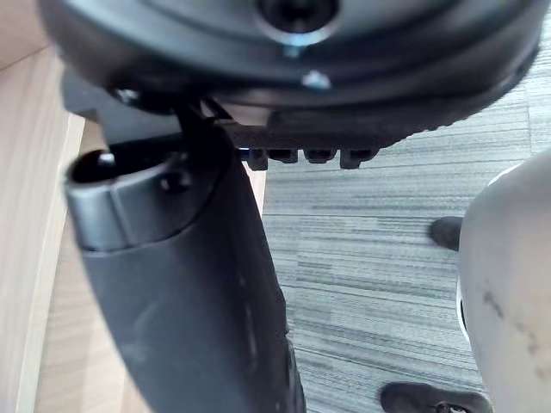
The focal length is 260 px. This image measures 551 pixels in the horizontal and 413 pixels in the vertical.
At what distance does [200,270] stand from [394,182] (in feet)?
2.04

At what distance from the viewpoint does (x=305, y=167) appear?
707 millimetres

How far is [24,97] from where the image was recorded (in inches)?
14.59

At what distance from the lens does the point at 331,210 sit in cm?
65.3

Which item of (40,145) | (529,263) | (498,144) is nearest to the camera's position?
(529,263)

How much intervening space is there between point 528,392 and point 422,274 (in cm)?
48.8

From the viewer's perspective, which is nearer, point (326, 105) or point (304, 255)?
point (326, 105)

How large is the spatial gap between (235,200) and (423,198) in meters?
0.60

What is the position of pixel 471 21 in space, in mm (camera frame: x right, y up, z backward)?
(27, 27, -36)

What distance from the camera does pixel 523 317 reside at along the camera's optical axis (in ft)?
0.33

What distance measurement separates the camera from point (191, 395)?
52 millimetres

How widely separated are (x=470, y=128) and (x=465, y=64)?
0.64m

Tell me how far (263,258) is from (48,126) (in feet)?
1.36

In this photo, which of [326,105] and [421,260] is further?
[421,260]

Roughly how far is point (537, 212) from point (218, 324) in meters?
0.13

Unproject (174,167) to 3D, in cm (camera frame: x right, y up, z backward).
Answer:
(-1.7, 0.7, -4.1)

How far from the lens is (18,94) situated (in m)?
0.38

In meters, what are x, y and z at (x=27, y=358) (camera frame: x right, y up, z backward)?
(-0.282, -0.164, -0.279)

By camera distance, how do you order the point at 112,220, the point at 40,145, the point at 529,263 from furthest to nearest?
the point at 40,145, the point at 529,263, the point at 112,220

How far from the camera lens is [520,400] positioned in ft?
0.33

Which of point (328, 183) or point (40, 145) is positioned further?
point (328, 183)

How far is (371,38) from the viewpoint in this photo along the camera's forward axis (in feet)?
0.13

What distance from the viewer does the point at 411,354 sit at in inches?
20.64
